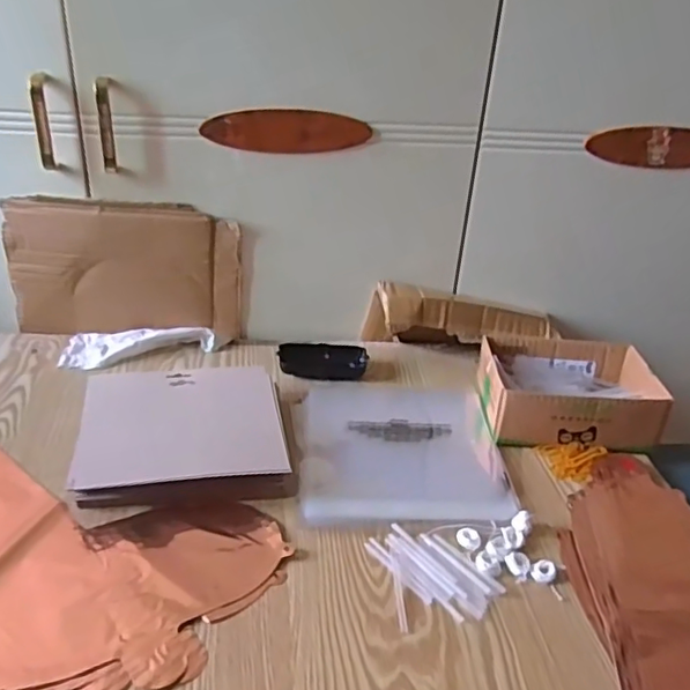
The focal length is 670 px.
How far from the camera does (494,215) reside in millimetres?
880

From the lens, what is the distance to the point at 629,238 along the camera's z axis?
0.919 meters

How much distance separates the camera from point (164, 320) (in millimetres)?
884

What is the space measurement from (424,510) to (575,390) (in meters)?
0.261

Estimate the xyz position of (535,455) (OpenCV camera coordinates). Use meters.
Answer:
(0.208, 0.121, 0.731)

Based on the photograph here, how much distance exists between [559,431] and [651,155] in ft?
1.250

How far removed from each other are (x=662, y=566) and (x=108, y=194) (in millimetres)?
708

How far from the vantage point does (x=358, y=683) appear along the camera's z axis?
1.609 feet

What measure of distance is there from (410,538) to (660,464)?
31.7cm

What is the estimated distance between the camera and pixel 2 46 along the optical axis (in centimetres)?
85.2

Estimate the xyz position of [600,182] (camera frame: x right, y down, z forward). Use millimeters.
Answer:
(325, -207, 854)

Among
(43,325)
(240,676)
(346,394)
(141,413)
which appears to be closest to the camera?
(240,676)

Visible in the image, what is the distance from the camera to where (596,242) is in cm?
91.1

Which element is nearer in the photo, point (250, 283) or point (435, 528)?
point (435, 528)

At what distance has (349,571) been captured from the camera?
578mm

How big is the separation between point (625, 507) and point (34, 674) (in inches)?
21.37

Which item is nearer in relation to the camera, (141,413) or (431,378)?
(141,413)

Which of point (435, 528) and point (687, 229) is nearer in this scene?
point (435, 528)

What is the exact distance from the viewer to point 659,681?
50.5 cm

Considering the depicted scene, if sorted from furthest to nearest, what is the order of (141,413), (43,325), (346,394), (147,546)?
(43,325), (346,394), (141,413), (147,546)

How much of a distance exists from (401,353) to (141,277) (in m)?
0.349

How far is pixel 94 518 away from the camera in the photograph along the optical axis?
613mm

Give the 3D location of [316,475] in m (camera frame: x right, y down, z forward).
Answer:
(-0.029, 0.132, 0.673)
